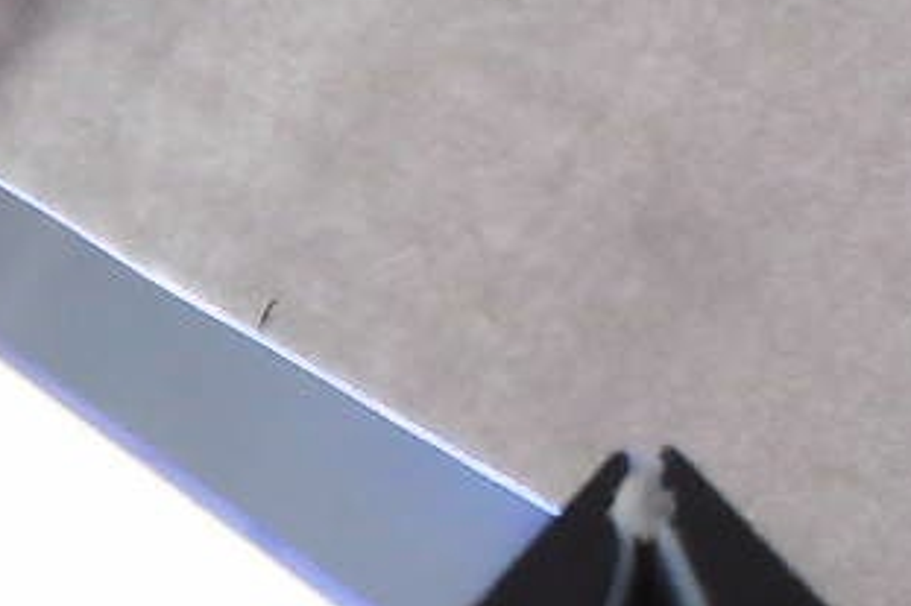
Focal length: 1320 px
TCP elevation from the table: 195 mm.
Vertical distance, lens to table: 319 mm.
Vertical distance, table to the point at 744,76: 0 mm.
